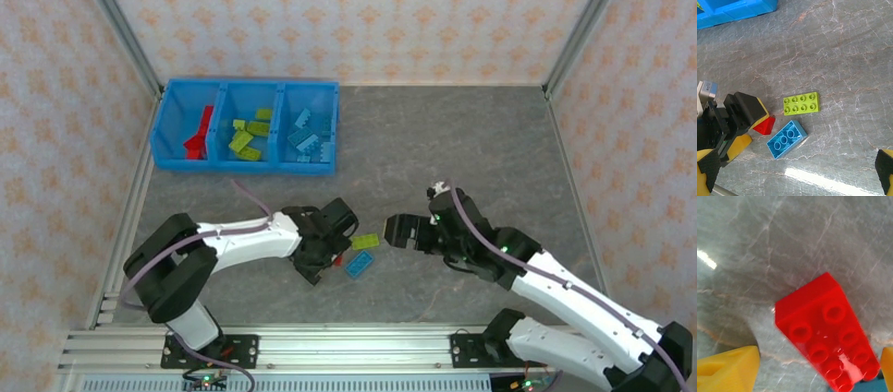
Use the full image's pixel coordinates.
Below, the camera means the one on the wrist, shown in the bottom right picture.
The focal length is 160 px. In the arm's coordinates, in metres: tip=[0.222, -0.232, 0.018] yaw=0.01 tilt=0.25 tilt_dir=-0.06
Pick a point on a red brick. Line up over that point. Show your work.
Red brick: at (828, 330)
Spot straight below the gripper: (819, 353)
Gap right in the image ≈ 0.002 m
Gap up in the image ≈ 0.025 m
Image right, in the arm's axes = (cos(yaw), sin(yaw)) = (cos(0.01), sin(0.01)) = (1.000, 0.010)
Image up, in the arm's axes = (-sin(yaw), cos(yaw)) = (-0.010, 1.000)
Move = gap right · image right + gap up · image up = 0.002 · (1.000, 0.010) + 0.025 · (-0.010, 1.000) = (0.002, 0.025) m
Goal = tip + move = (0.222, -0.232) + (0.002, 0.025) = (0.224, -0.207) m
Distance to move = √(0.002² + 0.025²) = 0.025 m
Lined up before moving (within 0.02 m)? 0.025 ≥ 0.02, so no
